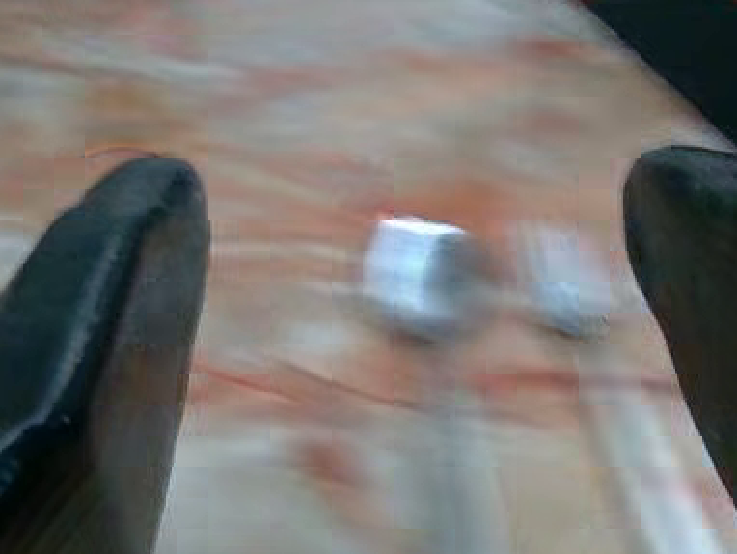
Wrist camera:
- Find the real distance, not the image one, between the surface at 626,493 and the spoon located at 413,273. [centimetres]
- Approximately 13.1 centimetres.
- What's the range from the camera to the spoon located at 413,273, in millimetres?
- Approximately 320 millimetres.
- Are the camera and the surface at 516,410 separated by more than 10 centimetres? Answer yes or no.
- Yes.
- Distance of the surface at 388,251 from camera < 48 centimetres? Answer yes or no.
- Yes.
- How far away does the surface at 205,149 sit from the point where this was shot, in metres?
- Approximately 0.465 metres.
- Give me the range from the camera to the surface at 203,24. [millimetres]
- Approximately 791 millimetres.
